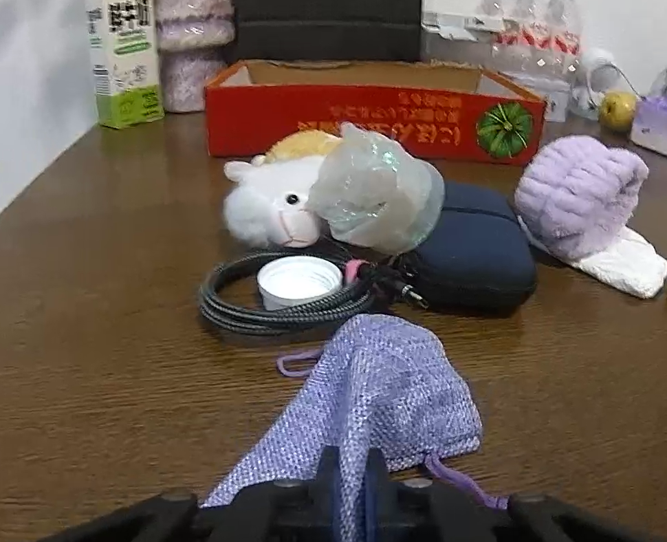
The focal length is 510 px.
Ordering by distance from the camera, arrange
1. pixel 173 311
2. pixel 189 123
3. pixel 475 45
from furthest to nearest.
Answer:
pixel 475 45
pixel 189 123
pixel 173 311

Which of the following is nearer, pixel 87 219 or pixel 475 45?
pixel 87 219

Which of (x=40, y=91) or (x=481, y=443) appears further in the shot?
(x=40, y=91)

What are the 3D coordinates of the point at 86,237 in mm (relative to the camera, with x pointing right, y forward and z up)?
(-178, 341, 28)

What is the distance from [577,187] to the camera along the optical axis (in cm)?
28.2

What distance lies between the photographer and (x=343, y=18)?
648 millimetres

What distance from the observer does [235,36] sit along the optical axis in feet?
2.146

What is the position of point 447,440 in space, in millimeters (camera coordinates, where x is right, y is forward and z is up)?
(40, 171, -59)

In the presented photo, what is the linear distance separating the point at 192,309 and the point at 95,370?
0.062 m

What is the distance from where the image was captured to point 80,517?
14.9 centimetres

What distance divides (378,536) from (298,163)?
230 millimetres

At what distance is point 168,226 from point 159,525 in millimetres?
295

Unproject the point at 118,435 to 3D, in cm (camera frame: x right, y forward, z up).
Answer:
(-8.6, 18.4, -6.3)

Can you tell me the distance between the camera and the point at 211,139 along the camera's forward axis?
47.1 centimetres

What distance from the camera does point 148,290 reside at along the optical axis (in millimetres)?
276

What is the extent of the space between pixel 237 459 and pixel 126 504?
0.146 ft

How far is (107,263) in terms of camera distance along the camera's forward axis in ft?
1.005

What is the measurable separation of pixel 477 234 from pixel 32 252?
29.8cm

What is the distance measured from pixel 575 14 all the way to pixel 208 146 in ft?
2.198

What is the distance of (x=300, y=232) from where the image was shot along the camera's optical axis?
26.4 centimetres

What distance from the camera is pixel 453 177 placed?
1.458 feet

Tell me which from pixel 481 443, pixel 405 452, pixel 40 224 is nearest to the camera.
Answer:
pixel 405 452

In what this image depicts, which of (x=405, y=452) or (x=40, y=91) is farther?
(x=40, y=91)
